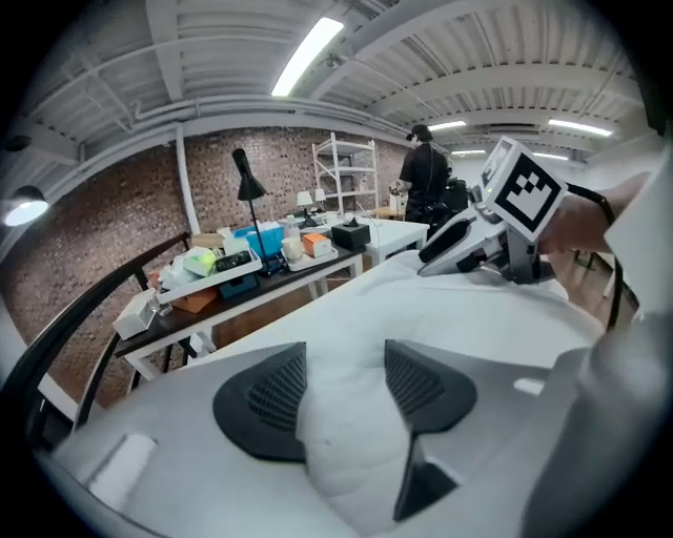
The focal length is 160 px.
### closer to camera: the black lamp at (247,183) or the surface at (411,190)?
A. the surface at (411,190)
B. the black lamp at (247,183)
B. the black lamp at (247,183)

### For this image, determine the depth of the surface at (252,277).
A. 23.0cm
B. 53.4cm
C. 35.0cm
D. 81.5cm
B. 53.4cm

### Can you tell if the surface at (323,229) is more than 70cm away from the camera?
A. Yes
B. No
A. Yes

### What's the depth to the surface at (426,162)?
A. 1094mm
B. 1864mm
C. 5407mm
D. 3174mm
A. 1094mm

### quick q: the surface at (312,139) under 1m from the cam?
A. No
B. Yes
A. No

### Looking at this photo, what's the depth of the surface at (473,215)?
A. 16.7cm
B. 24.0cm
A. 16.7cm

